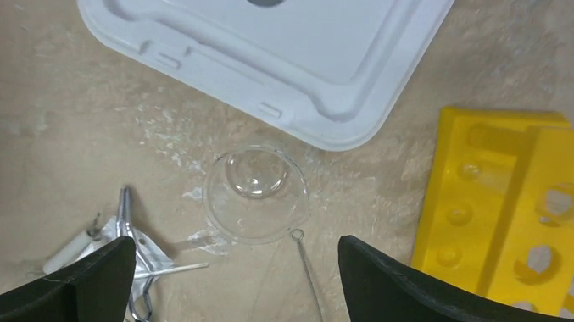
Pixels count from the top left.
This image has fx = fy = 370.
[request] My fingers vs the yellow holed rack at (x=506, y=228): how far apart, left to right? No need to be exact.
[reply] Best guess: 0.13 meters right.
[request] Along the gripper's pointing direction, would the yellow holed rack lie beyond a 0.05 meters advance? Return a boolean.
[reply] False
